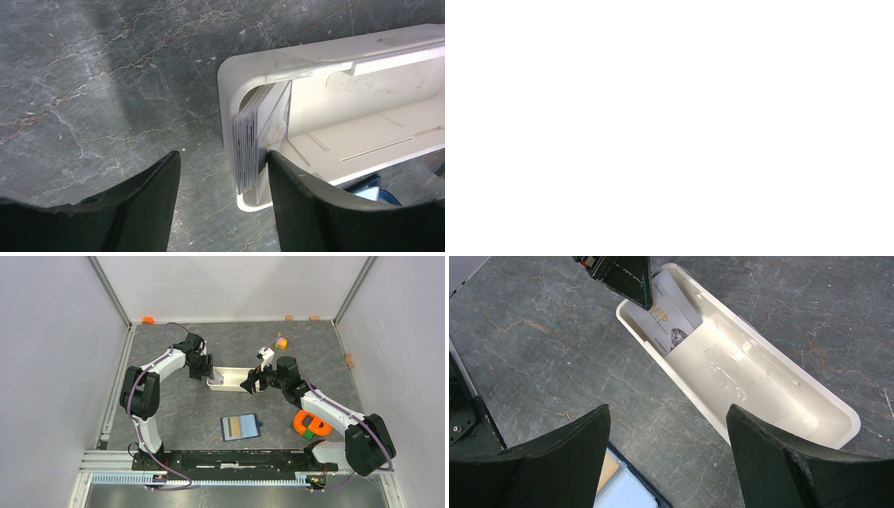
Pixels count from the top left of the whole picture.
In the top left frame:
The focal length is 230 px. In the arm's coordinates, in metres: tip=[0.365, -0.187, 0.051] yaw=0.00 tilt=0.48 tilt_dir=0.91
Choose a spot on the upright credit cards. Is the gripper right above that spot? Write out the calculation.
Upright credit cards: pixel (249, 142)
Going straight down, the gripper lands at: (223, 154)
Offset right in the picture ≈ 0.009 m
Offset up in the picture ≈ 0.022 m
Picture right, in the arm's axes = (cos(yaw), sin(yaw)) = (cos(0.00), sin(0.00)) = (1.000, 0.000)
Picture up, in the arm's axes = (-sin(yaw), cos(yaw)) = (0.000, 1.000)
Move = offset right × picture right + offset up × picture up = 0.009 × (1.000, 0.000) + 0.022 × (0.000, 1.000) = (0.009, 0.022) m
New position = tip + move = (0.365, -0.187) + (0.009, 0.022) = (0.374, -0.165) m
Distance to move = √(0.009² + 0.022²) = 0.024 m
Lined up (within 0.02 m)? 0.024 ≥ 0.02, so no
